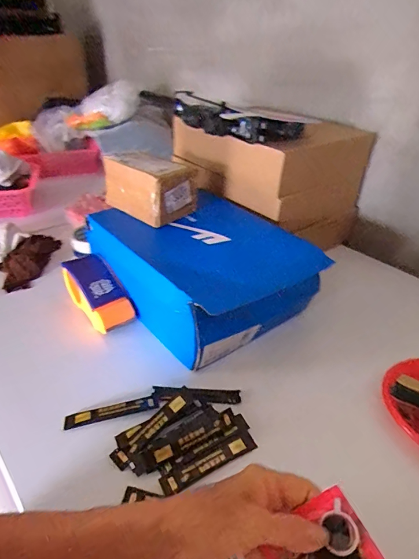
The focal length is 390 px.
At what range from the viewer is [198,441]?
0.445m

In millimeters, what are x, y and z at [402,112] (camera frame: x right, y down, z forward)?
(373, -323, 756)

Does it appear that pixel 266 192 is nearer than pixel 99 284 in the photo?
No

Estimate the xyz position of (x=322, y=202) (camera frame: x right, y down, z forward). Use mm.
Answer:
(235, -161, 816)

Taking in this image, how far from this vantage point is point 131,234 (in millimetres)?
659

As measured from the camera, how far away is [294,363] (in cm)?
60.3

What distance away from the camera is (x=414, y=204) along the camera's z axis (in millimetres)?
795

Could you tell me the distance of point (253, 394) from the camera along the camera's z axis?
538 millimetres

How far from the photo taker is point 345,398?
1.862 feet

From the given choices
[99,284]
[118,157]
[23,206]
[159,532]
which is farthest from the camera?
[23,206]

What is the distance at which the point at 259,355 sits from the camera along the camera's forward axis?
59.4 cm

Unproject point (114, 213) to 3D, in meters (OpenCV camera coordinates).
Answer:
(-0.168, -0.118, 0.695)

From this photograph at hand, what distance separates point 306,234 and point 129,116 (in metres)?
0.709

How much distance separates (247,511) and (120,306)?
401 mm

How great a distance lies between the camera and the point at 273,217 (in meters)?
0.711

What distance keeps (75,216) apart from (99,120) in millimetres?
462

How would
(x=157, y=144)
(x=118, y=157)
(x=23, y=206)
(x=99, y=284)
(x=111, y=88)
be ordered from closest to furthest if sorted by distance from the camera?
(x=99, y=284)
(x=118, y=157)
(x=23, y=206)
(x=111, y=88)
(x=157, y=144)

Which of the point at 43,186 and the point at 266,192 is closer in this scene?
the point at 266,192

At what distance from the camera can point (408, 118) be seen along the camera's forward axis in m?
0.752

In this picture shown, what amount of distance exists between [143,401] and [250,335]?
0.183 meters

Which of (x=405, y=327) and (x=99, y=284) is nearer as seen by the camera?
(x=99, y=284)

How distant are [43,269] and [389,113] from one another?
0.744 metres

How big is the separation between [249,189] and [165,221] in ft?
0.565
